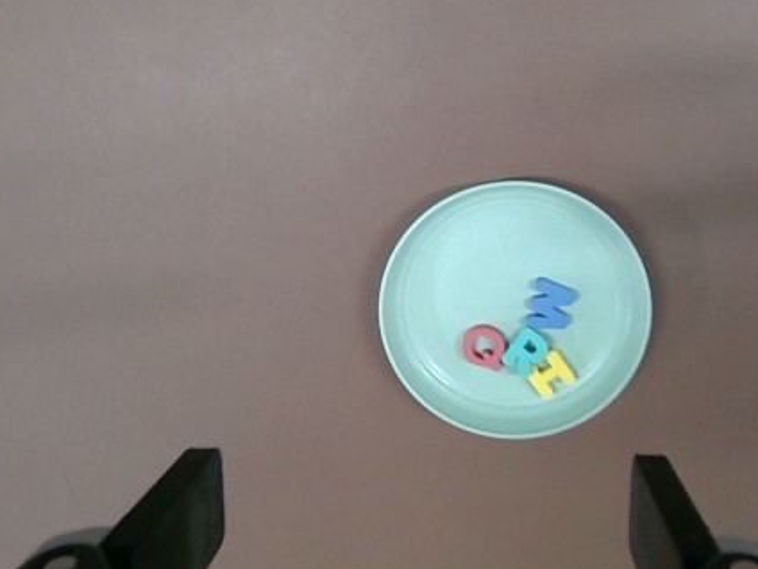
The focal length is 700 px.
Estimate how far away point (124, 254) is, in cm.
53.3
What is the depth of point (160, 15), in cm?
49.2
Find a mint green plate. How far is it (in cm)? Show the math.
Position in the image: (463, 265)
Opposite edges: (379, 309), (651, 309)
Apparent size = 651 - 379 = 272 px
Physical size ~ 20.1 cm
Distance = focal length * physical size / apparent size = 700 * 20.1 / 272 = 51.7 cm
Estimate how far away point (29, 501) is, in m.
0.585
